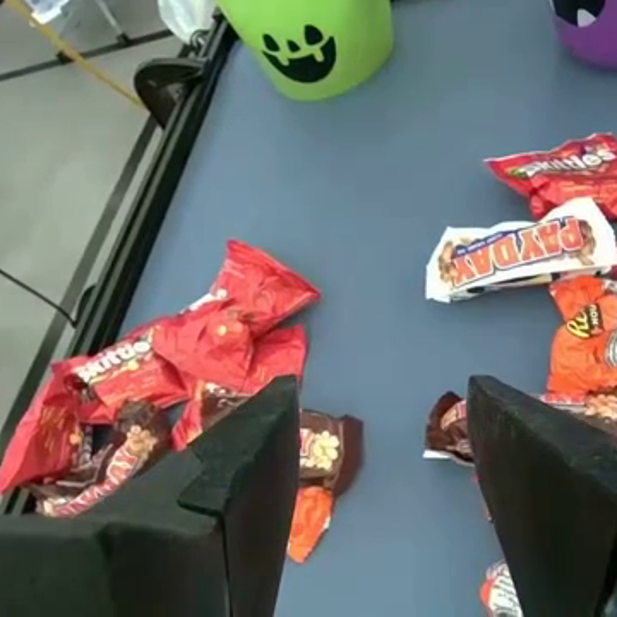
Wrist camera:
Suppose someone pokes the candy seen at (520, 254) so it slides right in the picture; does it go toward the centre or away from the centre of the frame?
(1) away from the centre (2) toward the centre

1

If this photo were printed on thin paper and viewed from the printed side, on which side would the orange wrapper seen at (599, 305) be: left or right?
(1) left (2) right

2

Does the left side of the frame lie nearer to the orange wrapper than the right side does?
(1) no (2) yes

1

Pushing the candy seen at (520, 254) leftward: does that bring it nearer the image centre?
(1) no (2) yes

2

